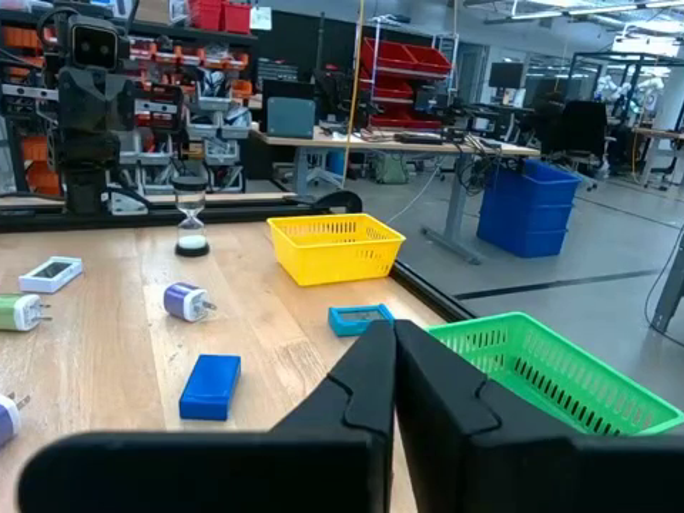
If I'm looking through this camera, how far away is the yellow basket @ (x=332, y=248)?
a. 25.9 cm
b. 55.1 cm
b
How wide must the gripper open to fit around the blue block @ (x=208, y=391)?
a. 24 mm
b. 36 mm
b
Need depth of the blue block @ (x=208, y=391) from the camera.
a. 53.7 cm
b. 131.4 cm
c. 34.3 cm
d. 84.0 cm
c
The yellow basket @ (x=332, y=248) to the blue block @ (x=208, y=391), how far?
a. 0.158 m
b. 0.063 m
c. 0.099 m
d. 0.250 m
d
